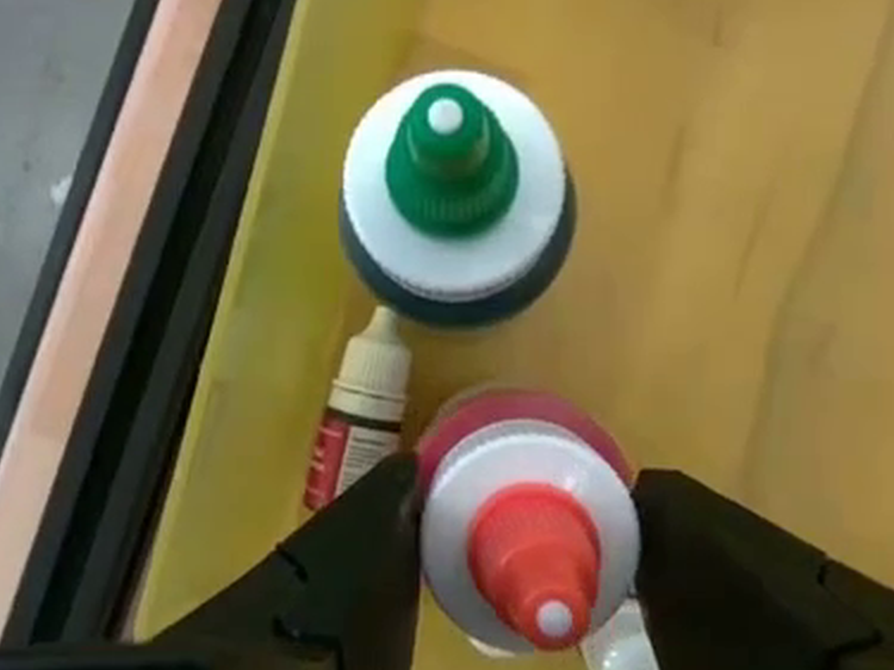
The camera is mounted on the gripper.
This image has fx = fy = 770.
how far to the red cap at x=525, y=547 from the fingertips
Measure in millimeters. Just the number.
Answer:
26
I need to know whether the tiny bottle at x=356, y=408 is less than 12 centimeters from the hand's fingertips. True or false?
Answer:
True
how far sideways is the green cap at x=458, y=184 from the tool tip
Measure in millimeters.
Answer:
11 left
